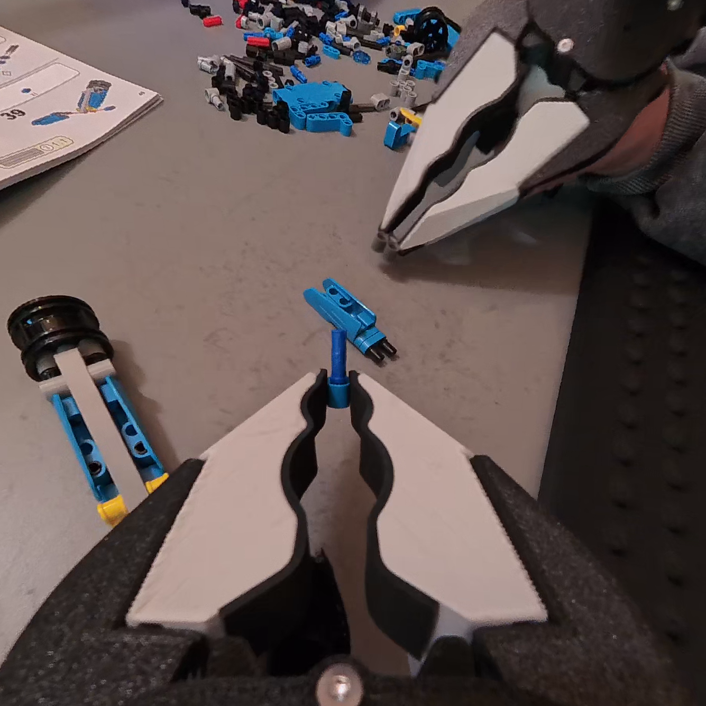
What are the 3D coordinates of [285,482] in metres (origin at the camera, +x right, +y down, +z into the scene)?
(-0.014, 0.027, 0.085)

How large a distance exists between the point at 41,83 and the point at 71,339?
221 mm

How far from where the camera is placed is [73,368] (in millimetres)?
151

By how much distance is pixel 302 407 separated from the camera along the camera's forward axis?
0.364 ft

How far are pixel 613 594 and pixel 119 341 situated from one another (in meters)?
0.199

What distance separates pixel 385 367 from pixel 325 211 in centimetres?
11.7

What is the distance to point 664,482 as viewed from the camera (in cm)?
18.4

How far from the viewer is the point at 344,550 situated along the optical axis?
15.6 cm

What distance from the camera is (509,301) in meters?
0.265

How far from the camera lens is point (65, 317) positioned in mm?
163

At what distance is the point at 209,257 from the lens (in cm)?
23.4

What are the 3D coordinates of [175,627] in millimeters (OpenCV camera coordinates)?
(-26, 40, 57)

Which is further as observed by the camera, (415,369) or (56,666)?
(415,369)

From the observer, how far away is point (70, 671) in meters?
0.050

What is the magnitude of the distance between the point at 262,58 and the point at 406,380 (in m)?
0.291

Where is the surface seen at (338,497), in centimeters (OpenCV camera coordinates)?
(-0.6, 6.1, 16.9)

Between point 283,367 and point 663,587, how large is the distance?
7.06 inches

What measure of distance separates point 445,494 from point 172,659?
54mm

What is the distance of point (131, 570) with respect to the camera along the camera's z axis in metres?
0.065
